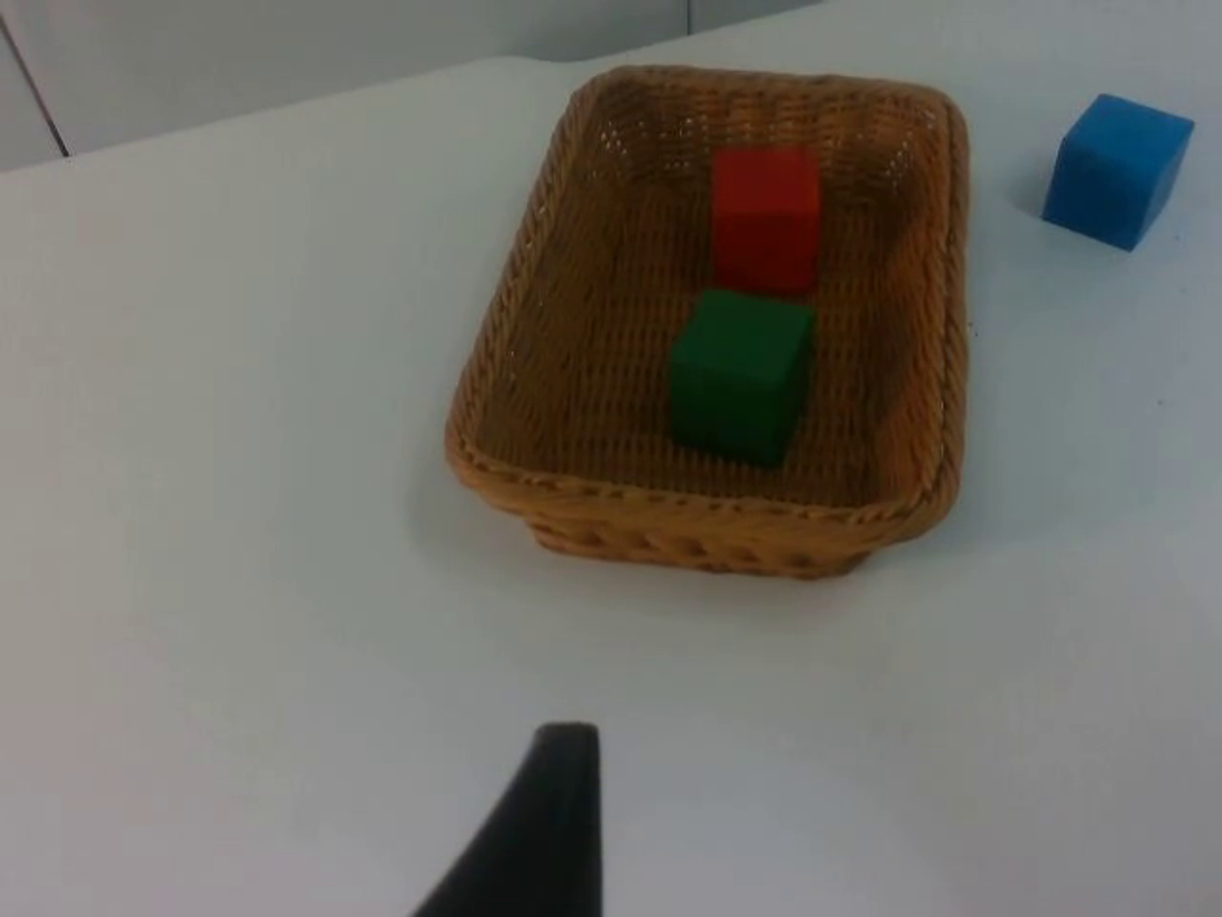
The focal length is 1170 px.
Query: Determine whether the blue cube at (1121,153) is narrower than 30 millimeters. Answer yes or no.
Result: no
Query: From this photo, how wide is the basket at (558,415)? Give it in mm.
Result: Just about 194 millimeters.
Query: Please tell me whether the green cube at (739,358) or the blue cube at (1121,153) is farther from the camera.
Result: The blue cube is further away.
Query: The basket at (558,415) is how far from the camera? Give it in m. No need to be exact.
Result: That's 0.52 meters.
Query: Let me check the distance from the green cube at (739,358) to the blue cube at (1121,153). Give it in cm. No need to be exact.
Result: roughly 24 centimeters
